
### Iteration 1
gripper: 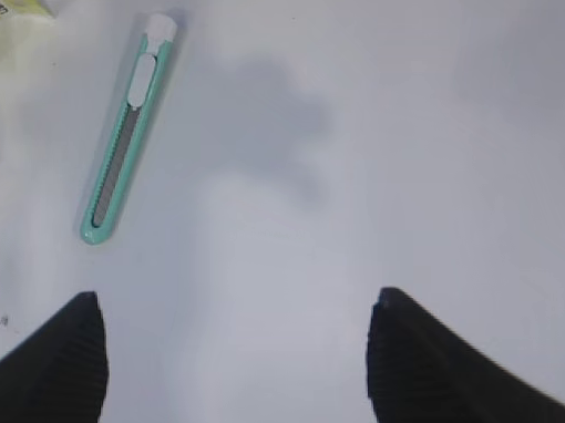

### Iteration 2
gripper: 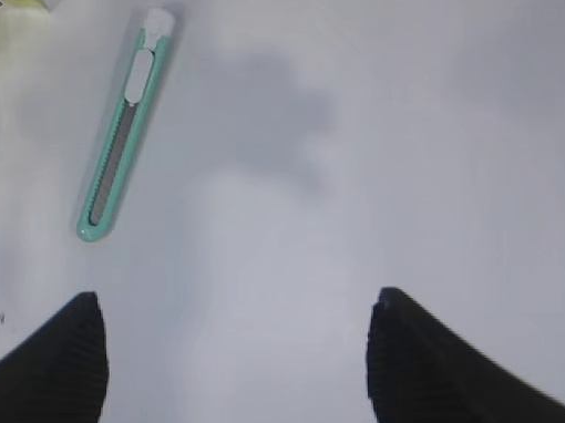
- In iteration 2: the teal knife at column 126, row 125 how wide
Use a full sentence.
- The estimated width of the teal knife at column 126, row 125 is 1.7 cm.
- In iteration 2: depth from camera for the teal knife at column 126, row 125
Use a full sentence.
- Measured from the camera, the teal knife at column 126, row 125 is 28.3 cm away.
